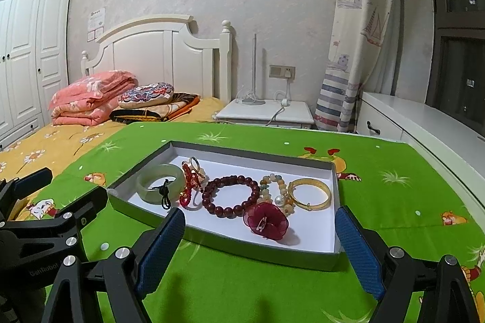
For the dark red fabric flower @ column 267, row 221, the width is 5 centimeters.
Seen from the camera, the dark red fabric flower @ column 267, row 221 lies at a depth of 21 centimeters.
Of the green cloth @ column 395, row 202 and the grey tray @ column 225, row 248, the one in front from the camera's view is the grey tray.
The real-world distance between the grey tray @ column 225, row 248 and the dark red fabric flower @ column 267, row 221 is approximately 5 centimeters.
